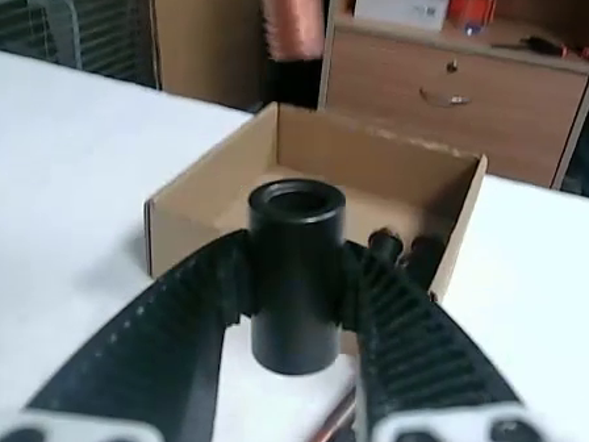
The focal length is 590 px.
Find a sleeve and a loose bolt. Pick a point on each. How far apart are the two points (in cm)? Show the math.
Sleeve: pixel (297, 242), depth ≈ 12.1 cm
Loose bolt: pixel (325, 441), depth ≈ 23.6 cm
Difference across the image ≈ 9.4 cm
Depth difference = 23.6 - 12.1 = 11.5 cm
Distance = sqrt(difference across the image^2 + depth difference^2) = sqrt(9.4^2 + 11.5^2) = 14.9 cm
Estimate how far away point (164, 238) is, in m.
0.303
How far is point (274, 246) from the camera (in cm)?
12.2
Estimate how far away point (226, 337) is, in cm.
29.1
